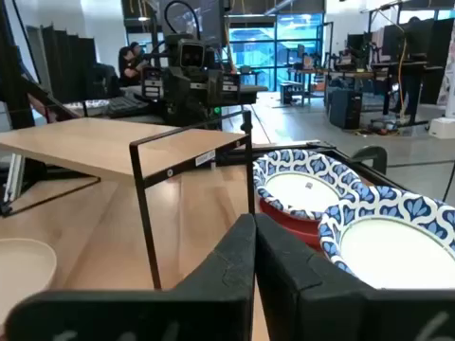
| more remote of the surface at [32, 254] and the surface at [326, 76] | The surface at [326, 76] |
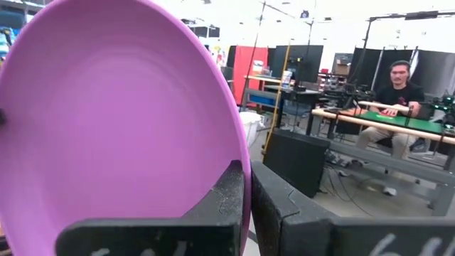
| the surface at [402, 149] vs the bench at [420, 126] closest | The bench at [420, 126] |
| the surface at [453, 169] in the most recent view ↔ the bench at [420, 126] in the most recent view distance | 41.7 cm |
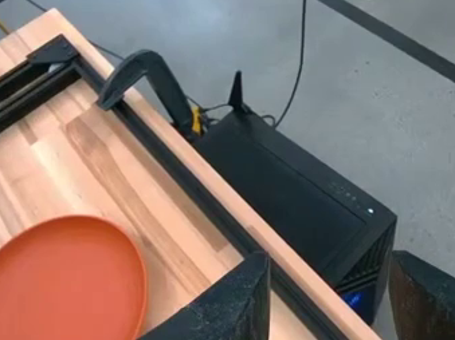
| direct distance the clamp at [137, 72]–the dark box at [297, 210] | 41.3 cm |
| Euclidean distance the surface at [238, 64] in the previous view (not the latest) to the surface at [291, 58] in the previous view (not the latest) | 285.2 cm |
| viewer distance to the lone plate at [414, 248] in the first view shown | 35.7 cm |
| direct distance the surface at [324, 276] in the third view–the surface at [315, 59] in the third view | 117.2 cm |
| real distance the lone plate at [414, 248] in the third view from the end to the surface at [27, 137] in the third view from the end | 57.5 cm |
